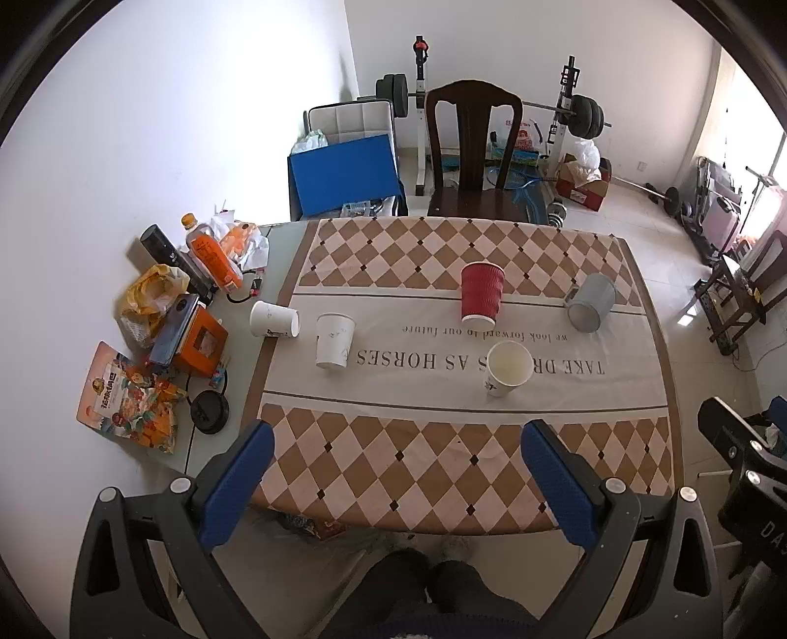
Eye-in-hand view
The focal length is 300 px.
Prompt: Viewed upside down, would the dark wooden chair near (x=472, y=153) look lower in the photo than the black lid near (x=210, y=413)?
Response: yes

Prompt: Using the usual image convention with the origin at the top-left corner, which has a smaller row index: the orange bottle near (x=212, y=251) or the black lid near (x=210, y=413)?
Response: the orange bottle

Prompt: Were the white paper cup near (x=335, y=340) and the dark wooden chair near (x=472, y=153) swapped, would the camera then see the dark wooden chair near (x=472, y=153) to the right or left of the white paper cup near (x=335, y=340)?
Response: left

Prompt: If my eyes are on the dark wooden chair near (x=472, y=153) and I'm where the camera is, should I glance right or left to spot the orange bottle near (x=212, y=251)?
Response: left

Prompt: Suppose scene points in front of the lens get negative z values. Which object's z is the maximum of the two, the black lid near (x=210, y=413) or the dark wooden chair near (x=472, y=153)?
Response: the black lid

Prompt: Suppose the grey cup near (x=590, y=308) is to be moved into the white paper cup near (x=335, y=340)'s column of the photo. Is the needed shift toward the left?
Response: yes

